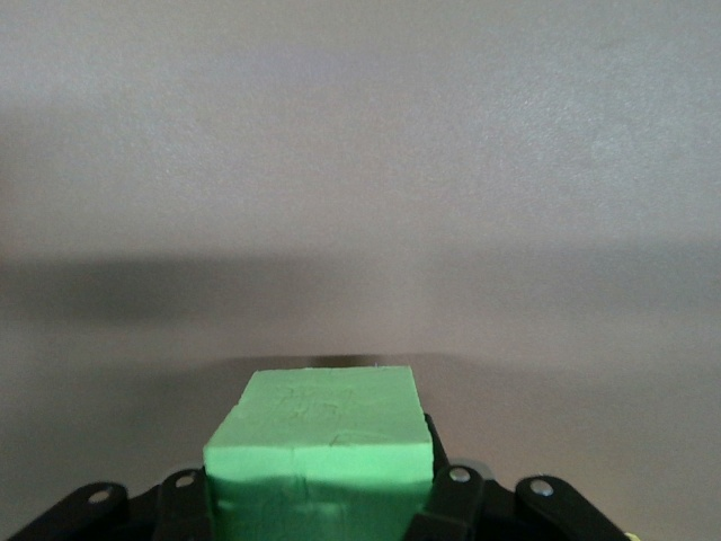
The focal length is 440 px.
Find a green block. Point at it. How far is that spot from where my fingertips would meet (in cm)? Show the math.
Where the fingertips would meet: at (334, 431), depth ~ 16.4 cm
Green block: at (321, 453), depth ~ 10.6 cm
Forward = object depth - fingertip depth = 10.6 - 16.4 = -5.8 cm
Right of the fingertips ~ 0.1 cm
Down from the fingertips ~ -1.6 cm
Total distance = sqrt(forward**2 + right**2 + down**2) = sqrt((-5.8)**2 + 0.1**2 + (-1.6)**2) = 6.0 cm
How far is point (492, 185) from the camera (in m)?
0.186
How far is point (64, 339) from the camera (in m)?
0.205
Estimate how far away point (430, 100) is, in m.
0.182
